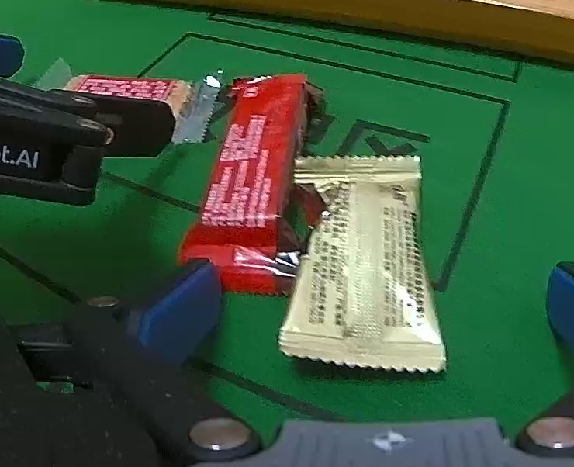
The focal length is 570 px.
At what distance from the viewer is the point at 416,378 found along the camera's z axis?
14.7 cm

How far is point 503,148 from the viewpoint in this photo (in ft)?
0.650

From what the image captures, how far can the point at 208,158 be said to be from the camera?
21.1 cm

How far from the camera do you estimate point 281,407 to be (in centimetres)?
14.6

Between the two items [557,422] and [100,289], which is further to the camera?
[100,289]

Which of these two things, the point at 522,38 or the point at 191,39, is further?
the point at 191,39

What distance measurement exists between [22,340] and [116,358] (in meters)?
0.022

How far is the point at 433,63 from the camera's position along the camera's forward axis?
237 mm

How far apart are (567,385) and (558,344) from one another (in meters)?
0.013

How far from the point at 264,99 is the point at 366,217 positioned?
0.067m

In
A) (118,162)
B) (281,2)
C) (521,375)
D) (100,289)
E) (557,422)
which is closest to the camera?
(557,422)

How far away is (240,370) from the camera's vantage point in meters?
0.154

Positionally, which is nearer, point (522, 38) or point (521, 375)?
point (521, 375)

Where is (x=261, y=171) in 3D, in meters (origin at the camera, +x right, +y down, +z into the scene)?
(-0.008, -0.019, 0.182)

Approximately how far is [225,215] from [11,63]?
13.9cm

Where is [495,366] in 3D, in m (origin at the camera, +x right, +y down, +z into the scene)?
(0.054, 0.037, 0.146)

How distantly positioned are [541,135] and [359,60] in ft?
0.283

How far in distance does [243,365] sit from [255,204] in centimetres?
4.8

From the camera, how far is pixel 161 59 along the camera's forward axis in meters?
0.259

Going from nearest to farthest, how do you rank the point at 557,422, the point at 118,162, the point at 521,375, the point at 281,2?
the point at 557,422
the point at 521,375
the point at 118,162
the point at 281,2

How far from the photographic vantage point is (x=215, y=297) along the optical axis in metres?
0.133

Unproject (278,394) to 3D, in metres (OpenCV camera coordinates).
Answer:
(-0.003, 0.042, 0.148)

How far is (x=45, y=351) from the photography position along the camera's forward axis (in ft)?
0.297
